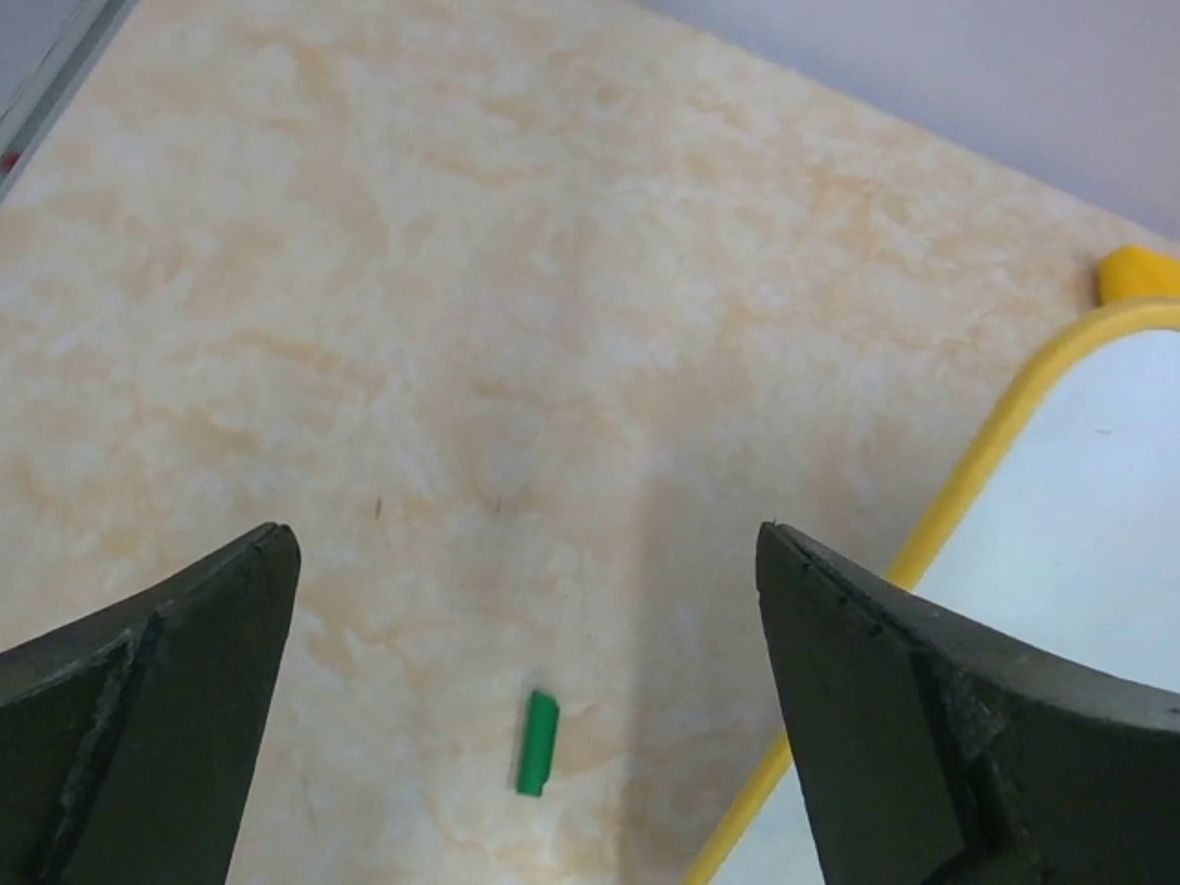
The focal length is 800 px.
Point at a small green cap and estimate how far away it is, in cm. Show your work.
Pixel: (537, 742)
Opposite edges: (532, 794), (545, 690)
Size in pixels = sqrt((545 - 532)^2 + (794 - 690)^2) = 105 px
Real size: about 4.3 cm
Distance = focal length * real size / size in pixels = 800 * 4.3 / 105 = 32.8 cm
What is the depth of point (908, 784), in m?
0.090
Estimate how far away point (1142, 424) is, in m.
0.177
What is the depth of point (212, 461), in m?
0.352
